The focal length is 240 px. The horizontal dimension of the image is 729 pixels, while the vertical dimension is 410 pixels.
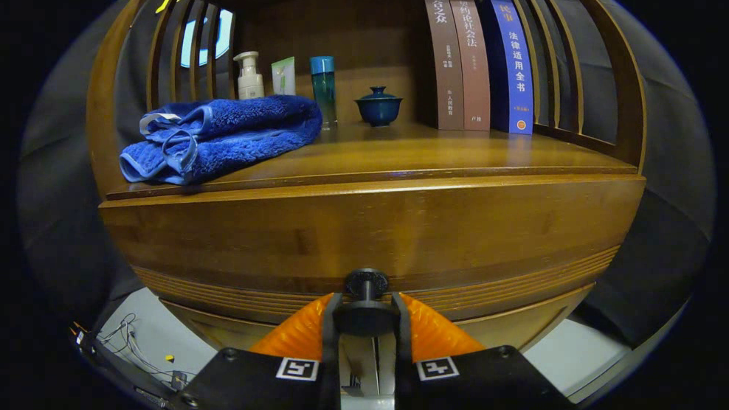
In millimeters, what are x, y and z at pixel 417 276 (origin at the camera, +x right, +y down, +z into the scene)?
(30, 47, 131)

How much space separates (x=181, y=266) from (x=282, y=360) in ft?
0.433

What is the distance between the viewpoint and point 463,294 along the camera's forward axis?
13.5cm

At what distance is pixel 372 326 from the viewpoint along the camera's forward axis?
103 mm

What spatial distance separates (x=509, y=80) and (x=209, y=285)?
15.63 inches

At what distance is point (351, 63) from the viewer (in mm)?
371

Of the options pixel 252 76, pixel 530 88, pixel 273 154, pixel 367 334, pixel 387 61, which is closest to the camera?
pixel 367 334

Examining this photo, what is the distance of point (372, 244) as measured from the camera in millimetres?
123

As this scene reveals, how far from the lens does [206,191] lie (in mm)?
128

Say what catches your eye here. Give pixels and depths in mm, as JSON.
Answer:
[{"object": "folded blue towel", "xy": [220, 139], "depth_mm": 149}, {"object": "tall teal bottle", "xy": [322, 91], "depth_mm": 327}, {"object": "small dark round knob", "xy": [367, 284], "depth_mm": 124}, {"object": "drawer", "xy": [372, 235], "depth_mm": 121}, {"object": "small pale green packet", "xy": [284, 76], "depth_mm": 311}, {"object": "white pump bottle", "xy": [249, 77], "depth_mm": 305}]

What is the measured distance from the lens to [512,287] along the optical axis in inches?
5.27

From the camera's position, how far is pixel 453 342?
0.261 ft

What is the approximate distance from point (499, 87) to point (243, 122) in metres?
0.310

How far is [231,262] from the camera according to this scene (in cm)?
13.1

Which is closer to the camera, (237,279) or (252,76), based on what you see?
(237,279)

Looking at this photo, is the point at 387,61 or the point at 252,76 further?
the point at 387,61

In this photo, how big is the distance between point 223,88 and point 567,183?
505 millimetres

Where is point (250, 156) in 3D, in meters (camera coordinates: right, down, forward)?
(-0.082, -0.040, 0.157)
